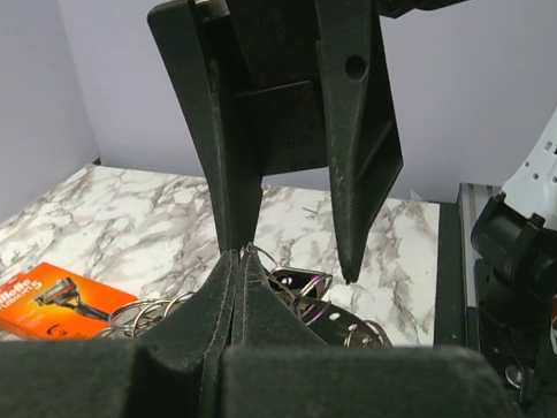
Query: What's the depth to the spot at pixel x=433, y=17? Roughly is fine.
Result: It's roughly 66 centimeters from the lens.
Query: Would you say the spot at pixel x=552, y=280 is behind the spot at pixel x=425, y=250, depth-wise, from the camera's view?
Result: No.
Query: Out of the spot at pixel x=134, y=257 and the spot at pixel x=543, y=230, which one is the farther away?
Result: The farther one is the spot at pixel x=134, y=257.
